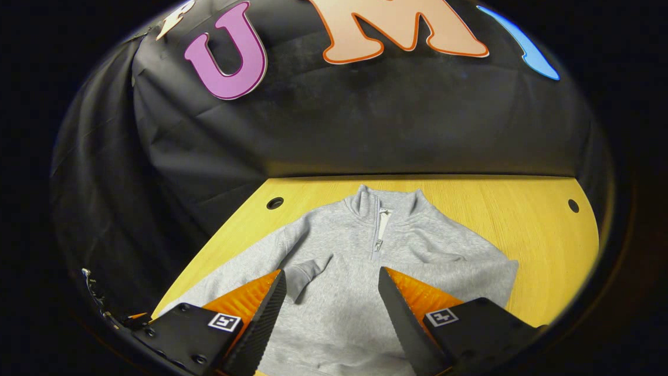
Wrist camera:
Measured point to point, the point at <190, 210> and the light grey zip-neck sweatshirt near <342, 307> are 0.794 metres apart.
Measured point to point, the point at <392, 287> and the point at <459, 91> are 0.424 metres apart.
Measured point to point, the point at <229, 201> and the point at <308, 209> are 0.414 metres apart.
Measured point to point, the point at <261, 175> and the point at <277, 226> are 0.274 metres apart.
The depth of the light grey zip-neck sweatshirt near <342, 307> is 0.227 metres.
